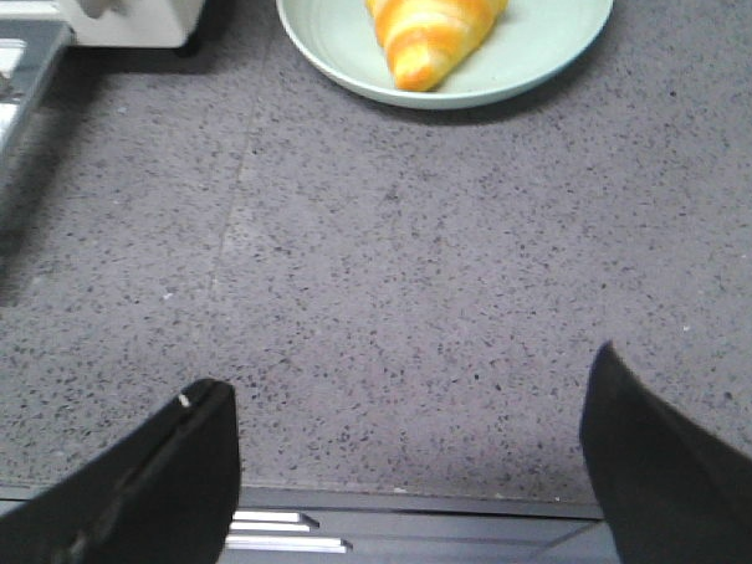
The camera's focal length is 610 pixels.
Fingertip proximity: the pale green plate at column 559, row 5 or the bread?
bread
